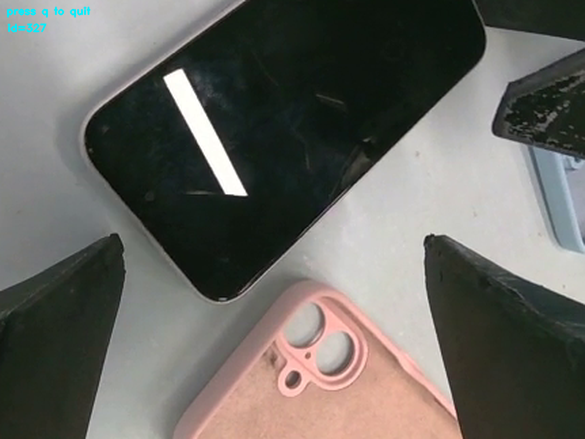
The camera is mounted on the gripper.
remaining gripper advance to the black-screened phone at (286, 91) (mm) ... 44
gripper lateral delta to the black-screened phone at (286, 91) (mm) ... right: 5
